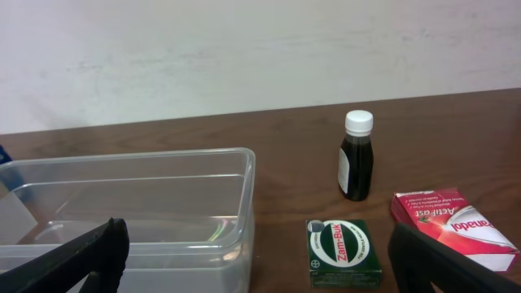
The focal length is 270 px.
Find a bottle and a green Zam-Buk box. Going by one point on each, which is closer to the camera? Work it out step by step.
Bottle: pixel (355, 161), depth ≈ 31.0 cm
Green Zam-Buk box: pixel (344, 265), depth ≈ 23.7 cm
Comparison: 23.7 < 31.0
Answer: green Zam-Buk box
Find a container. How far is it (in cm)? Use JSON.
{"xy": [177, 192], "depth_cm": 33.2}
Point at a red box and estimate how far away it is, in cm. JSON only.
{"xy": [436, 211], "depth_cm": 26.7}
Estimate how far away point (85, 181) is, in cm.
32.0
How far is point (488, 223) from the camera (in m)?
0.248
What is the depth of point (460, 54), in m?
0.538
